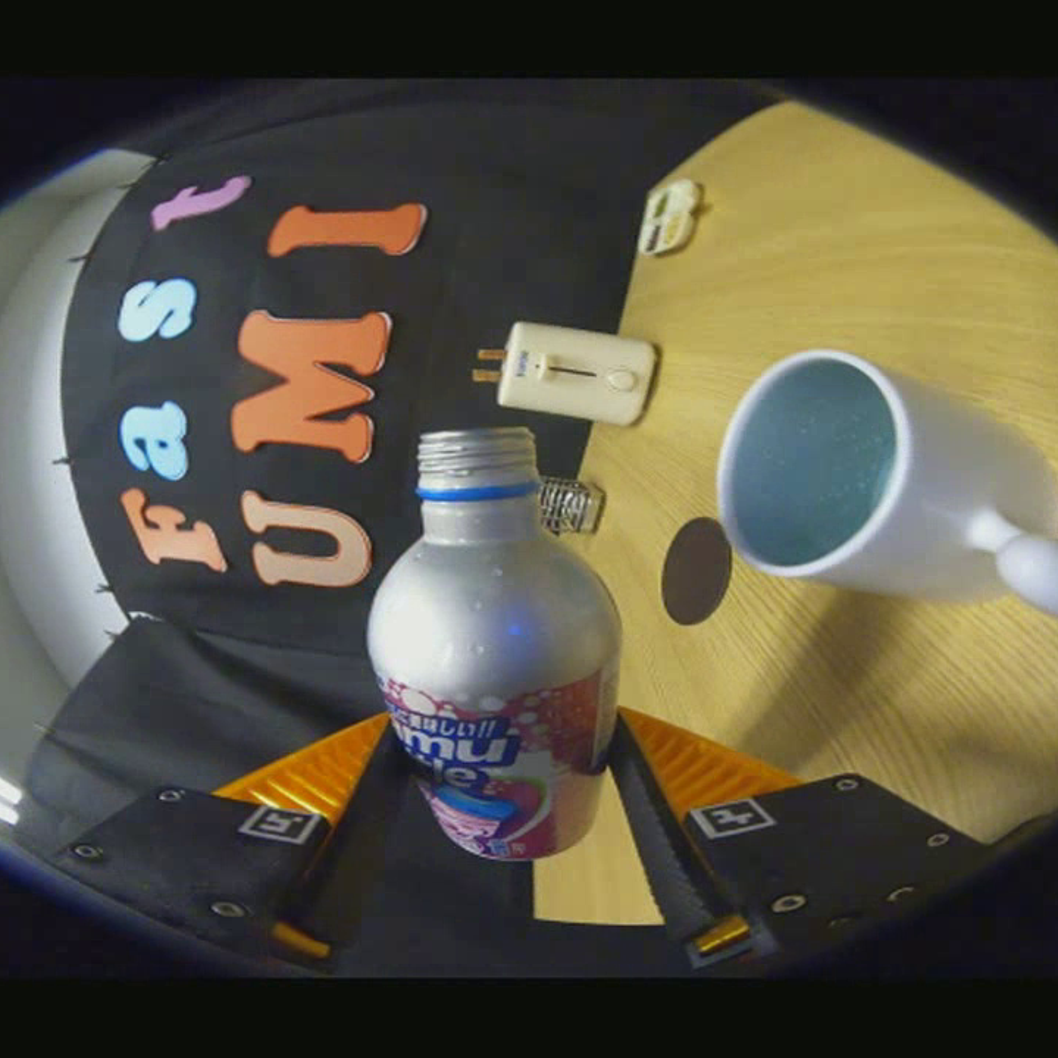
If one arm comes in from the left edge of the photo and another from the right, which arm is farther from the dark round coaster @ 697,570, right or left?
left
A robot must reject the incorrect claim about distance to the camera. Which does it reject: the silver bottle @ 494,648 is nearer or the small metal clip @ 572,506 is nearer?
the small metal clip is nearer
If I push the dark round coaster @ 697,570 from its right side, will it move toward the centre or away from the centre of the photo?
toward the centre
